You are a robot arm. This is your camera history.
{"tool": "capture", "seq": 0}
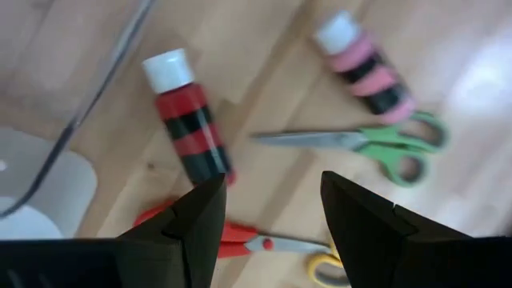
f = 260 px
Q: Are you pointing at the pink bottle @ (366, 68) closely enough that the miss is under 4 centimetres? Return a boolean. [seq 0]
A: False
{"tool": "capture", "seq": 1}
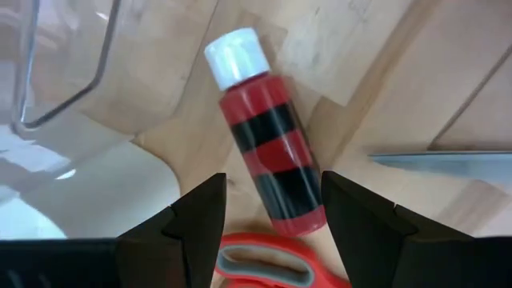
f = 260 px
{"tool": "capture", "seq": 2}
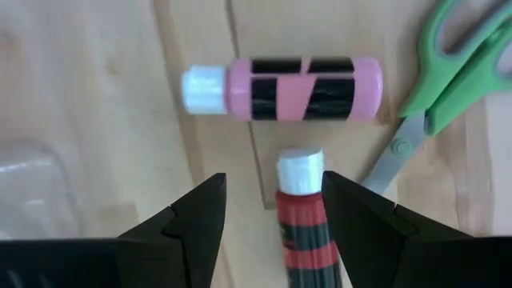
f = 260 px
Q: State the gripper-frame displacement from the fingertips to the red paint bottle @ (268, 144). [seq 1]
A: To bring the fingertips to the red paint bottle @ (268, 144), the gripper must move 0.4 centimetres to the left, 1.3 centimetres up and 1.7 centimetres forward.
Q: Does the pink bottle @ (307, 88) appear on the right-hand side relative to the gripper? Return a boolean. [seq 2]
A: True
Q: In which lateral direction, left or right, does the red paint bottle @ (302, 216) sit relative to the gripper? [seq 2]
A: Measured against the claw, the red paint bottle @ (302, 216) lies right.
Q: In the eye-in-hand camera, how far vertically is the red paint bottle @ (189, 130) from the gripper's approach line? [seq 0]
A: The gripper's vertical error to the red paint bottle @ (189, 130), expressed in its own frame, is 0.4 centimetres up.
